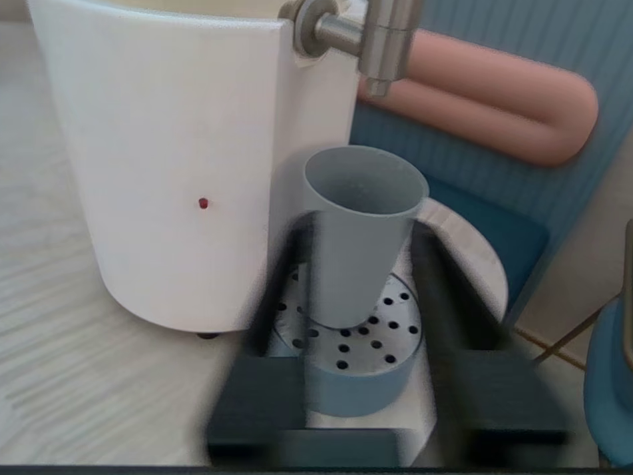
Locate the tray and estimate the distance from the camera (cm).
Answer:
(361, 344), 29.8 cm

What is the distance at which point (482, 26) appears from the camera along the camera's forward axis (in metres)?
0.998

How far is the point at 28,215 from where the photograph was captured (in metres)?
0.460

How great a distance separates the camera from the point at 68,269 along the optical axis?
1.331 ft

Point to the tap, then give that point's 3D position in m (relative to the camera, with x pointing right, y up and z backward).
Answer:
[384,44], at (0.033, 0.093, -0.210)

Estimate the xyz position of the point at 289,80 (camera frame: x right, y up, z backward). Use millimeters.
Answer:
(-15, 86, -240)

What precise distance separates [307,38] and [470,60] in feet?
3.061

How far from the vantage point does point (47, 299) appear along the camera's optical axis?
375 mm

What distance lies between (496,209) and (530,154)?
7.34 inches

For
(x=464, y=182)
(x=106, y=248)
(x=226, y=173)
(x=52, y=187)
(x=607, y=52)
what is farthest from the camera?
(x=464, y=182)

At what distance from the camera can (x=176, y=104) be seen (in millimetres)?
228

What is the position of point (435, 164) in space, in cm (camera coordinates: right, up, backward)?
(34.0, 20.8, -124.2)

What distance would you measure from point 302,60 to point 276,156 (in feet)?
0.180

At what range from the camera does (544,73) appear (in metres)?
0.957

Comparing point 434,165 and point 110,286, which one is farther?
point 434,165

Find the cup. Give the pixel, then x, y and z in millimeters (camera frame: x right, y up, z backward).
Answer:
[361, 231], at (25, 3, -242)

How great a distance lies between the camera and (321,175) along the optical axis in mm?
283

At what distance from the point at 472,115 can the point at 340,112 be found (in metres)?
0.886

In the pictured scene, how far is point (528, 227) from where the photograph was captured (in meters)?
1.131

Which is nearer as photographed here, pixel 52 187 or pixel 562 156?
pixel 52 187
